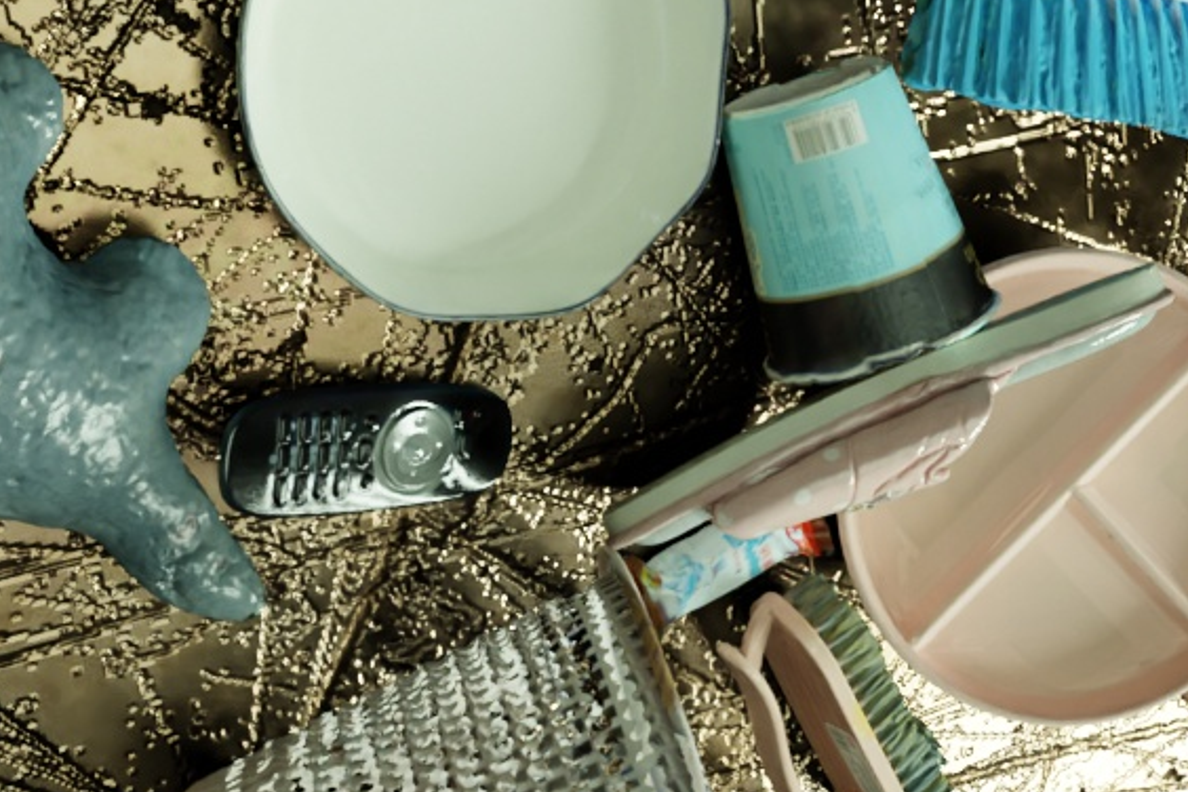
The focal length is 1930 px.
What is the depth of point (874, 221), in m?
0.790
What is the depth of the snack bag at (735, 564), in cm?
88.4
